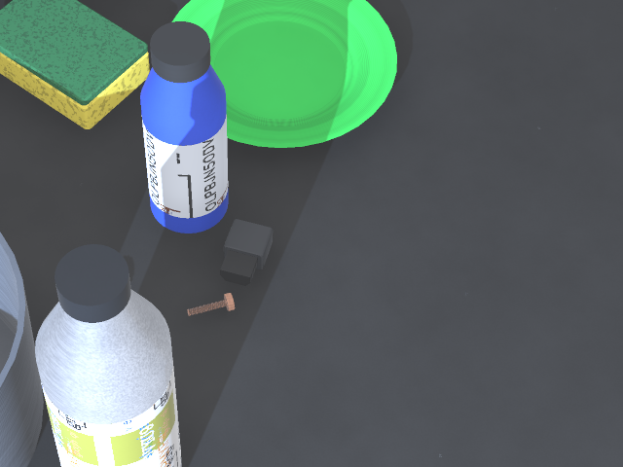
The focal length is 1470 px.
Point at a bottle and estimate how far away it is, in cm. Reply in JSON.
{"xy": [107, 368], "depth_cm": 61.6}
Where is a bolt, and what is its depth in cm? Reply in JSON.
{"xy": [213, 305], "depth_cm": 79.8}
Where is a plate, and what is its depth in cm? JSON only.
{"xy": [296, 66], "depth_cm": 90.1}
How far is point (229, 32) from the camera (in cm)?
91.4
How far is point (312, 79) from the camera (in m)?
0.896
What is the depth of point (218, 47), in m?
0.907
